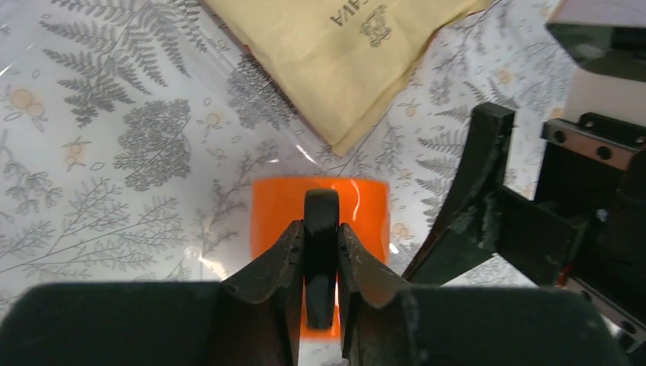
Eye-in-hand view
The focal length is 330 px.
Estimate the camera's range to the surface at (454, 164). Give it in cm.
31.6 cm.

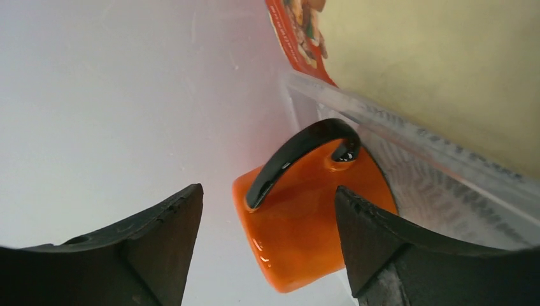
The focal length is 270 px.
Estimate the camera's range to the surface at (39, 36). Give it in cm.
15.9 cm.

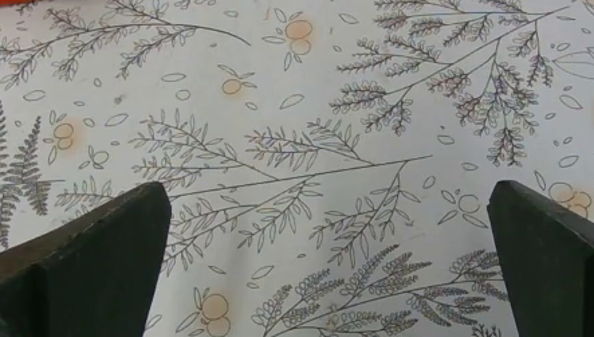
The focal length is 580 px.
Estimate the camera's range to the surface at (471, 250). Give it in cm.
22.2 cm.

